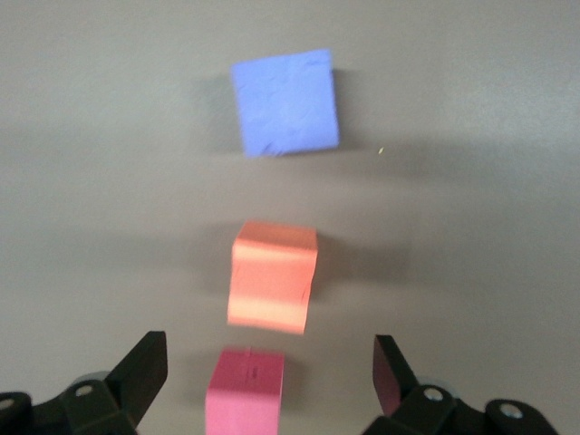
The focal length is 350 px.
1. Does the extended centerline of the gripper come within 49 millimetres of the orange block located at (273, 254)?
Yes.
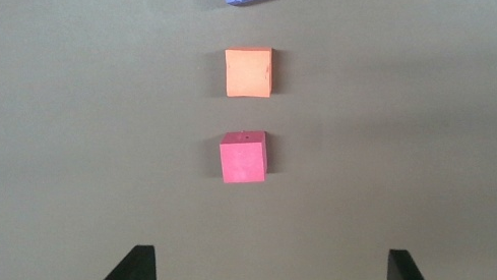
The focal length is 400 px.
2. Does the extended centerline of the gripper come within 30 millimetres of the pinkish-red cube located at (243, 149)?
No.
